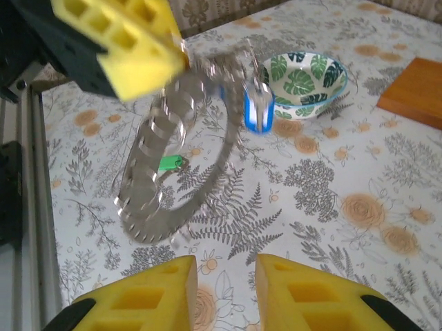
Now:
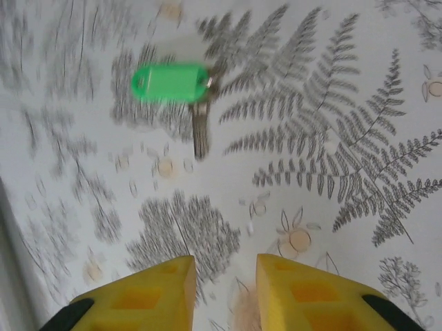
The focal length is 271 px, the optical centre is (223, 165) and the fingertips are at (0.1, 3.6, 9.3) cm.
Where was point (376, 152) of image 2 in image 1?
[249, 223]
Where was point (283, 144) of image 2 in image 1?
[208, 220]
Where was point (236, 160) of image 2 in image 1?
[185, 228]
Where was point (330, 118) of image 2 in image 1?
[230, 209]
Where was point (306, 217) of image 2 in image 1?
[215, 253]
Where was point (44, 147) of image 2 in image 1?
[85, 221]
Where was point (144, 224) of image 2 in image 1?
[133, 258]
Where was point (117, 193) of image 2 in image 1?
[121, 243]
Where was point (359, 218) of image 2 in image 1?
[240, 253]
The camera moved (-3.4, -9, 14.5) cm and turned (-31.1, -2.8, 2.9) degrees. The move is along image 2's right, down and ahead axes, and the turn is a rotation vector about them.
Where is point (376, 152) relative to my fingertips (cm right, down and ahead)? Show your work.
Same point in image 1: (249, 223)
Lens distortion: small
Without the rotation = (249, 223) rotated by (31.1, 2.8, -2.9) degrees = (263, 70)
Parallax in x = 263 - 376 = -113 px
Pixels from centre = 263 - 223 = 40 px
Depth = (focal length × move right - pixels from centre × move ahead) / parallax = (271 × (-3.4) - 40 × 14.5) / (-113) = (-921.4 - 580) / (-113) = -1501.4 / (-113) = 13.3 cm
Right of the camera = (x - centre x) × depth / focal length = (376 - 223) × 13.3 / 271 = 7.5 cm
Down from the camera = (y - centre y) × depth / focal length = (152 - 165) × 13.3 / 271 = -0.6 cm
Offset = (right, down, depth) - fingertips = (7.5, -0.6, 13.3) - (0.1, 3.6, 9.3) = (7.4, -4.2, 4.0) cm
Would the fingertips close on that exact spot? no
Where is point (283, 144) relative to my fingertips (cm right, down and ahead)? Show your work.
Same point in image 1: (208, 220)
Lens distortion: small
Without the rotation = (208, 220) rotated by (31.1, 2.8, -2.9) degrees = (220, 69)
Parallax in y = 69 - 144 = -75 px
Pixels from centre = 69 - 165 = -96 px
Depth = (focal length × move down - pixels from centre × move ahead) / parallax = (271 × (-9) - (-96) × 14.5) / (-75) = (-2439 - (-1392)) / (-75) = -1047 / (-75) = 14.0 cm
Right of the camera = (x - centre x) × depth / focal length = (283 - 223) × 14.0 / 271 = 3.1 cm
Down from the camera = (y - centre y) × depth / focal length = (144 - 165) × 14.0 / 271 = -1.1 cm
Offset = (right, down, depth) - fingertips = (3.1, -1.1, 14.0) - (0.1, 3.6, 9.3) = (3.0, -4.7, 4.7) cm
Would the fingertips close on that exact spot? no
